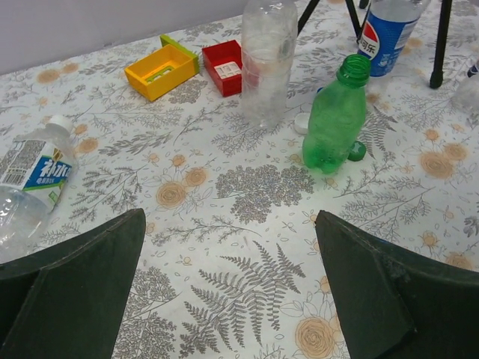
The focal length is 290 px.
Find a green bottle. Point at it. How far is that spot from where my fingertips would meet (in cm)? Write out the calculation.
Where the fingertips would meet: at (230, 217), depth ~ 14.9 cm
Green bottle: at (338, 112), depth ~ 30.7 cm
Ahead = object depth - fingertip depth = 30.7 - 14.9 = 15.8 cm
Right of the fingertips ~ 11.1 cm
Down from the fingertips ~ -9.1 cm
Total distance = sqrt(ahead**2 + right**2 + down**2) = sqrt(15.8**2 + 11.1**2 + (-9.1)**2) = 21.3 cm
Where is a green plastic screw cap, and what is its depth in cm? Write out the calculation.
Location: (360, 155)
Edges: (354, 161), (361, 142)
Size in pixels = sqrt((361 - 354)**2 + (161 - 142)**2) = 20 px
Physical size ~ 2.9 cm
Distance from the camera = focal length * physical size / size in pixels = 290 * 2.9 / 20 = 42.0 cm
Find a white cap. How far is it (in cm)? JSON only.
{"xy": [58, 120], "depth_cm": 40.2}
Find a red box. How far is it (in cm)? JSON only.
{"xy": [221, 57], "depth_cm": 53.2}
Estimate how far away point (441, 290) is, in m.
0.060
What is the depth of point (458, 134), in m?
0.431
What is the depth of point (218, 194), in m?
0.388
